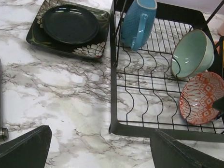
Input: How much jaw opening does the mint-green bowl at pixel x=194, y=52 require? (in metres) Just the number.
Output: 0.116
